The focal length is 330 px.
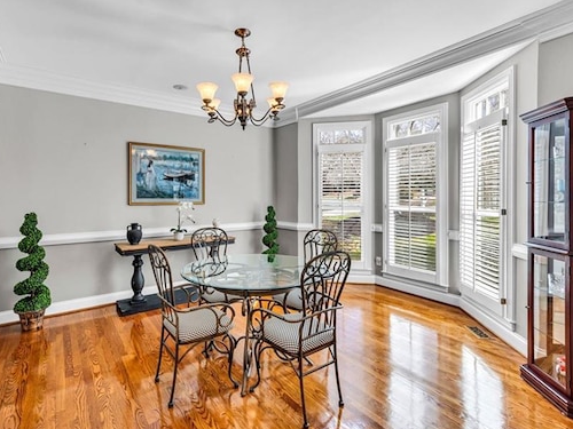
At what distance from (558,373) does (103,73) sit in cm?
480

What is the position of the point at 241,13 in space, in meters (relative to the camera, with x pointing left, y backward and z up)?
(0.34, -2.41, 1.50)

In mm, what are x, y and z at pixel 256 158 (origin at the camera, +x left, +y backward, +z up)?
(517, -5439, 931)

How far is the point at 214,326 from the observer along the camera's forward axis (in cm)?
236

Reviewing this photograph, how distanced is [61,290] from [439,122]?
4981 mm

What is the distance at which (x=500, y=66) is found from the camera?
3298 millimetres

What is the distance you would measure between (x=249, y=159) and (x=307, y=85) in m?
1.68

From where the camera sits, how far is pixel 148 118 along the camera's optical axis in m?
4.24

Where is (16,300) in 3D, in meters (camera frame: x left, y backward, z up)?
(2.91, -3.38, -0.92)

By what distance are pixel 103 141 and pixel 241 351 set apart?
2.95m

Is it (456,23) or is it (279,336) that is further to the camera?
(456,23)

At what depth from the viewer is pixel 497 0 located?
2.45 meters

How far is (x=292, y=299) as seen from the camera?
3014mm

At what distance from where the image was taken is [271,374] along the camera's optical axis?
2.60m

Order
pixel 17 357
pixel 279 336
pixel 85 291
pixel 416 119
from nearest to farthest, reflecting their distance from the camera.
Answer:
pixel 279 336
pixel 17 357
pixel 85 291
pixel 416 119

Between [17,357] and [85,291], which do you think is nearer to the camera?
[17,357]

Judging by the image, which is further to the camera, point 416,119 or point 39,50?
point 416,119

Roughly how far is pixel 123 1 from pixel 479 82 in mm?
3487

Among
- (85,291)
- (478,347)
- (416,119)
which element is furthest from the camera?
(416,119)

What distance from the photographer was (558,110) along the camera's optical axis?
2.30m

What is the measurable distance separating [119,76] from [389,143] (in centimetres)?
363

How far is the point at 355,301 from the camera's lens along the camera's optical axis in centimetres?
444

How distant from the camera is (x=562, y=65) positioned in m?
2.67
